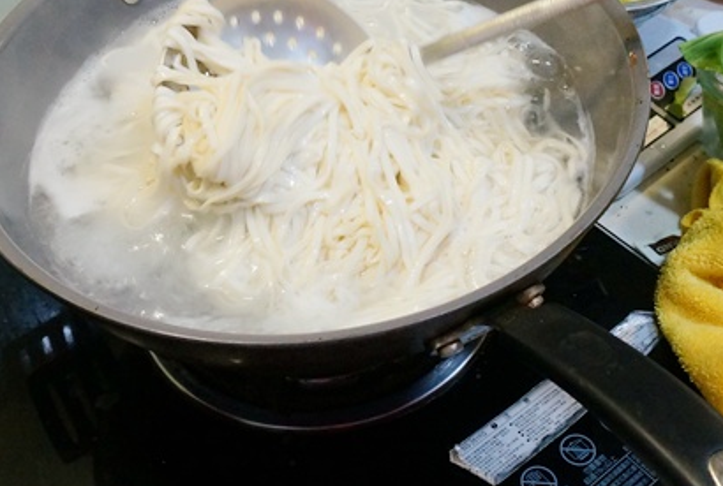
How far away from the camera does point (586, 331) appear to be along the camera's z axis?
0.60 m

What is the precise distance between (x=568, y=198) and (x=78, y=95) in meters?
0.45

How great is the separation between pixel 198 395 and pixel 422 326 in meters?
0.31

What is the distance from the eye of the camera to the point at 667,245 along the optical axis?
2.94ft

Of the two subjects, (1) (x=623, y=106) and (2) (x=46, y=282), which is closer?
(2) (x=46, y=282)

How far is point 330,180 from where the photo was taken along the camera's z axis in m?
0.82

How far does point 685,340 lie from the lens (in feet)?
2.59

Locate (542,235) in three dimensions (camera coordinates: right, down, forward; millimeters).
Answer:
(149, -7, 775)

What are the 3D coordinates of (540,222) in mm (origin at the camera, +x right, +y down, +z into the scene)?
(150, -18, 788)

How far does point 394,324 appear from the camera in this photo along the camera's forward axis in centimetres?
58

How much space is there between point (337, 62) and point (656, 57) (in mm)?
375

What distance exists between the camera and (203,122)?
788mm

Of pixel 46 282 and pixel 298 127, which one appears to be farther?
pixel 298 127

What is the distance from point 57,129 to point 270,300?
270 mm

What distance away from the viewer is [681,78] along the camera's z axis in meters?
1.01

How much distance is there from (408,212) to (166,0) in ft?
1.12

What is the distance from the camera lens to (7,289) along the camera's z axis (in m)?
0.93

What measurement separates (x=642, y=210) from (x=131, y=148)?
19.4 inches

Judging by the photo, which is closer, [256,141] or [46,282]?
[46,282]

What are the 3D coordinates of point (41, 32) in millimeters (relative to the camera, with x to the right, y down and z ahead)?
(-273, -183, 836)

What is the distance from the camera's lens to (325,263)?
0.78 metres
